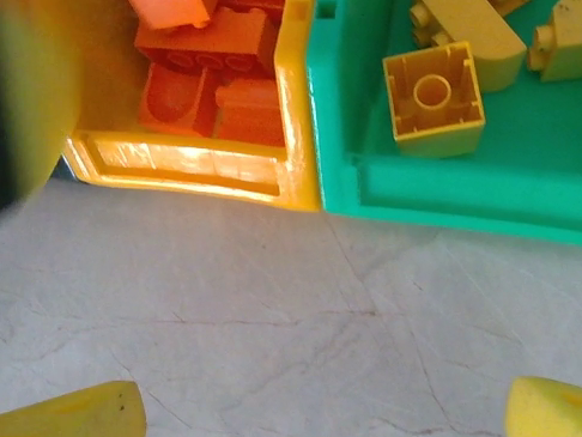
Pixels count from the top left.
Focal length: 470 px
viewer distance to the bare table located at (333, 333) (cm):
21.2
distance camera to point (52, 2) (cm):
19.2
the green bin located at (477, 195) distance from viewpoint (cm):
16.2
range to point (232, 372) (cm):
22.5
more distant: point (447, 195) or point (522, 10):
point (522, 10)
